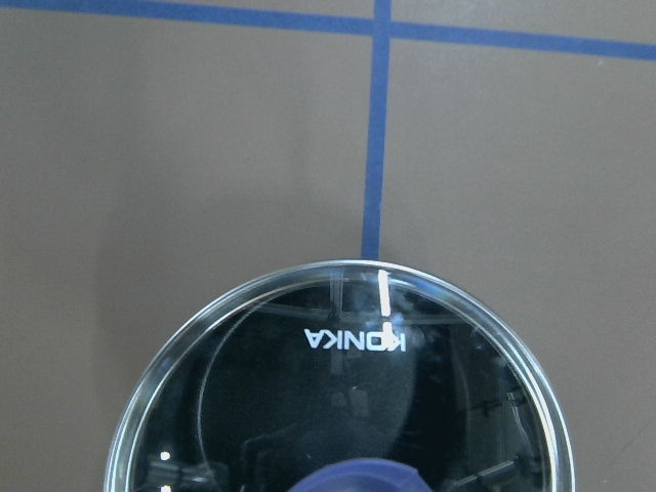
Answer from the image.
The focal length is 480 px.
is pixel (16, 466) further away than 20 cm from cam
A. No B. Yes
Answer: B. Yes
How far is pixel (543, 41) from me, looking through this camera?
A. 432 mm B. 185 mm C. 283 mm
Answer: C. 283 mm
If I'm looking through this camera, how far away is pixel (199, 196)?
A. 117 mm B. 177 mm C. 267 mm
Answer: C. 267 mm
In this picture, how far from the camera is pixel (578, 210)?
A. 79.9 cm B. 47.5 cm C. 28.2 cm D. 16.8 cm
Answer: C. 28.2 cm
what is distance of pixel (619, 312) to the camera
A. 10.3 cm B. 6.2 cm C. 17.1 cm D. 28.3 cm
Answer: D. 28.3 cm
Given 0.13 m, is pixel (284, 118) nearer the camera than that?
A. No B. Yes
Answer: A. No
